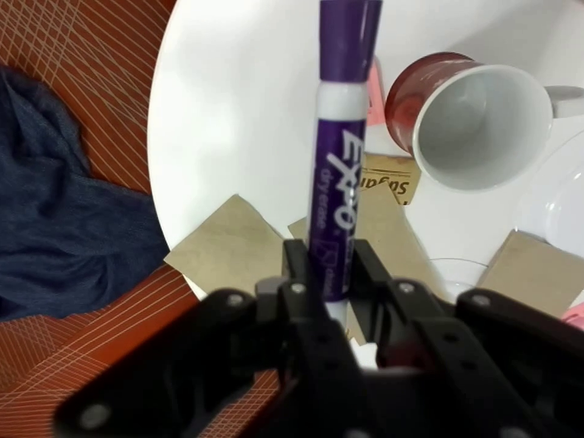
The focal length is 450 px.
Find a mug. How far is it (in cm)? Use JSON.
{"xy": [471, 111], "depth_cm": 38.9}
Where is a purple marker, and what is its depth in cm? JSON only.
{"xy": [336, 165], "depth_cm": 14.3}
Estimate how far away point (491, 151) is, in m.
0.360
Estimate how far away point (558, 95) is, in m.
0.318
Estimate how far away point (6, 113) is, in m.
0.633
